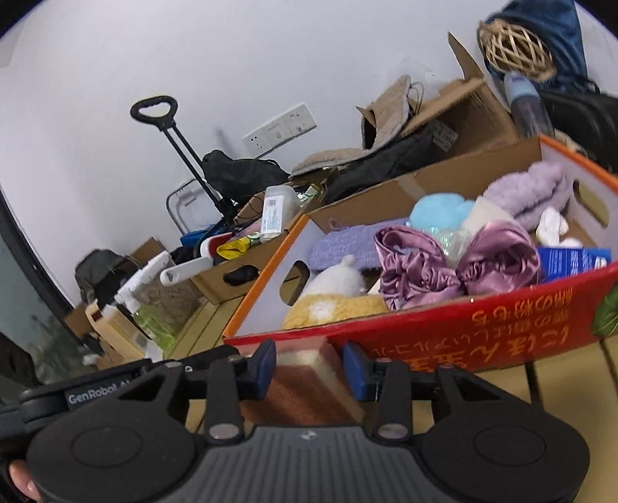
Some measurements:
<question>Estimate depth: the surface at (x=287, y=388).</question>
<answer>That's 0.145 meters.</answer>
<question>Need depth of the surface at (x=356, y=91) from the camera.</question>
<answer>0.704 meters or so.</answer>
<question>I want to know how far the surface at (x=438, y=58) is from the camera.</question>
<answer>It's 0.559 meters away.</answer>
<question>distance camera the surface at (x=300, y=84)</question>
<answer>It's 0.731 meters away.</answer>
<question>depth of the surface at (x=523, y=322)</question>
<answer>0.117 meters from the camera.</answer>
<question>Between the surface at (x=287, y=388) and the surface at (x=438, y=58), how far is it?</question>
<answer>Around 0.872 meters.</answer>
<question>Which has the larger distance to the camera, the surface at (x=359, y=38) or the surface at (x=168, y=161)?</question>
<answer>The surface at (x=168, y=161) lies farther out.</answer>
<question>What's the distance between the surface at (x=300, y=84) and the surface at (x=168, y=161)?</question>
<answer>About 0.624 meters, straight-line.</answer>
